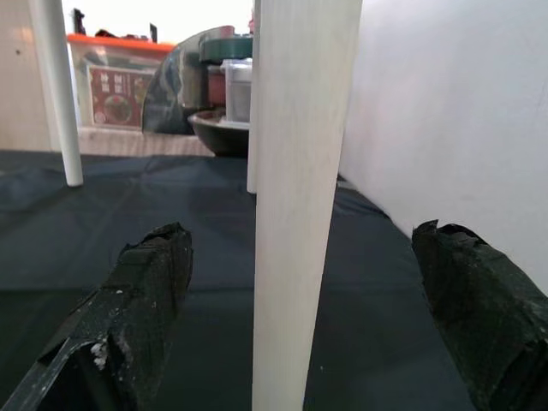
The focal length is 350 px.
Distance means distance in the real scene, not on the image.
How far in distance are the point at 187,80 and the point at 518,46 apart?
0.902m

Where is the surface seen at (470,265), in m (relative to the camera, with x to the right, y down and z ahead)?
(0.044, 0.014, 0.077)

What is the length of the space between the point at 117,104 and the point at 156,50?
204 millimetres

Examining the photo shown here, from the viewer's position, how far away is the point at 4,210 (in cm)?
46.5

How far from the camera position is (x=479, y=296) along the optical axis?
2.86 inches

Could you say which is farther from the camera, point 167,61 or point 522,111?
point 167,61

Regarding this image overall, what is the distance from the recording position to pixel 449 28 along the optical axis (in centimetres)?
40.1

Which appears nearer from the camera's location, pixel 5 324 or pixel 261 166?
pixel 261 166

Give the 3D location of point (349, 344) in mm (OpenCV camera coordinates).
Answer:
(59, 111, 270)

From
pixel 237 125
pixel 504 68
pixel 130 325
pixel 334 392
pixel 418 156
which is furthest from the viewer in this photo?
pixel 237 125

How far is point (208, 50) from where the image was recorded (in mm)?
810

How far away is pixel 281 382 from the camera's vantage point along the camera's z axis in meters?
0.122

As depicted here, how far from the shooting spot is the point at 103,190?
1.828ft

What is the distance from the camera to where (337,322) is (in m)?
0.293

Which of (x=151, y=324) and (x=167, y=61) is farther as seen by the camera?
(x=167, y=61)

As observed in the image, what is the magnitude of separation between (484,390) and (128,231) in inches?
16.59

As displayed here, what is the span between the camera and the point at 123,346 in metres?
0.063

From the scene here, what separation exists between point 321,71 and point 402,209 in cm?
45.4

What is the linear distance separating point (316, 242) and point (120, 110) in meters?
1.116

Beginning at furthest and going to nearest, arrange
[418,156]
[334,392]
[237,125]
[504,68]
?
[237,125]
[418,156]
[504,68]
[334,392]

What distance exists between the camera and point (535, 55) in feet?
0.977

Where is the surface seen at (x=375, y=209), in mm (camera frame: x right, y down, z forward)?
(158, 10, 543)

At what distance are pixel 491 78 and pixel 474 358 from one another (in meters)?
0.355
